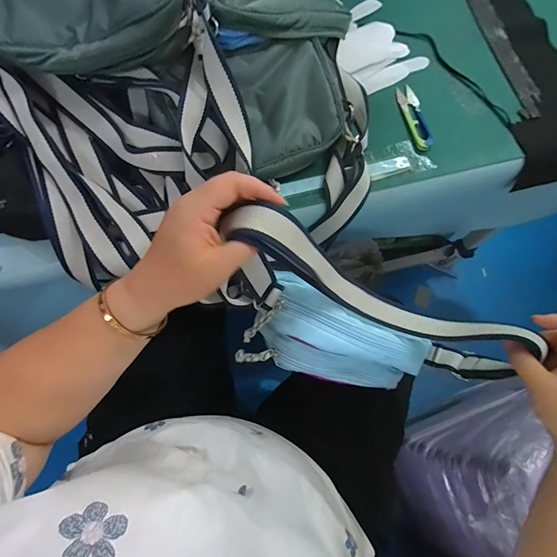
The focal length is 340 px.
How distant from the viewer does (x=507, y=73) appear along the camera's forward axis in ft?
1.711

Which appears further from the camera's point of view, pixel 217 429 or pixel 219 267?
pixel 217 429

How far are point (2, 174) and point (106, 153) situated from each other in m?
0.106

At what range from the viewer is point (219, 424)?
408mm

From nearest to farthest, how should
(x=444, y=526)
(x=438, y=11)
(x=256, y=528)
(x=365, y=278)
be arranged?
(x=256, y=528)
(x=438, y=11)
(x=444, y=526)
(x=365, y=278)

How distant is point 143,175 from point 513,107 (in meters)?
0.526

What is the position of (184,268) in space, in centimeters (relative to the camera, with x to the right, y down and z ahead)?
(-6.8, -0.8, 24.7)

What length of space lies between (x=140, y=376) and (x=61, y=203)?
0.324m

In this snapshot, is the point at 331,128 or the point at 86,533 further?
the point at 331,128

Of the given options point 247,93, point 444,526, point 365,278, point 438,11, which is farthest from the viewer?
point 365,278

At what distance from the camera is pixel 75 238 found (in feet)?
1.294

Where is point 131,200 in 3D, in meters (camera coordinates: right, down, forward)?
(-0.176, -0.093, 0.408)

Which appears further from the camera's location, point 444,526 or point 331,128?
point 444,526

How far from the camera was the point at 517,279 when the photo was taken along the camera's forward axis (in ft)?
4.786

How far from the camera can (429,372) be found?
1.090 m

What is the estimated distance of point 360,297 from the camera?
0.379 metres

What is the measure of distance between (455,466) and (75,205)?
80.1cm

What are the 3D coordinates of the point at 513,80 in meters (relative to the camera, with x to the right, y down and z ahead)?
(0.356, -0.300, 0.516)

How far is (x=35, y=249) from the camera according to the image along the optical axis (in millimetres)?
410

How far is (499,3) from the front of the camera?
591 millimetres

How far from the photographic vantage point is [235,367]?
2.024 feet

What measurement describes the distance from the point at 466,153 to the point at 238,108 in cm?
31.7

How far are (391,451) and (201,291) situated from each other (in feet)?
1.385
